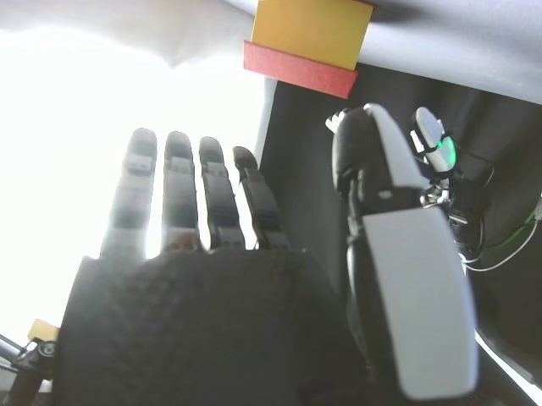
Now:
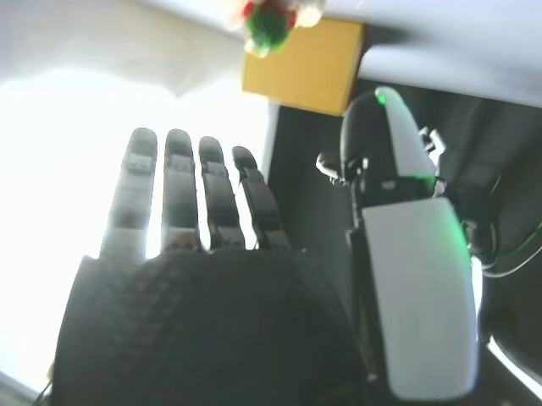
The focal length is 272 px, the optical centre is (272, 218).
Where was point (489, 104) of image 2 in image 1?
[487, 97]
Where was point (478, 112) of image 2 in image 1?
[475, 103]
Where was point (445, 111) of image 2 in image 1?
[443, 101]
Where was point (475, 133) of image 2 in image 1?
[471, 125]
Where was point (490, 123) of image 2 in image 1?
[487, 116]
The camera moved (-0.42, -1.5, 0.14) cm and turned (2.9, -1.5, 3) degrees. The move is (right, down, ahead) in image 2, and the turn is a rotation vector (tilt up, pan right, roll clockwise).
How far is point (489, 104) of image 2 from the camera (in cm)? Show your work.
Match in image 1: (487, 97)
Lens distortion: too large to triangulate
Depth ≈ 69.2 cm
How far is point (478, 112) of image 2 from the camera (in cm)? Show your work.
Match in image 1: (475, 103)
Lens distortion: too large to triangulate
Depth ≈ 71.0 cm
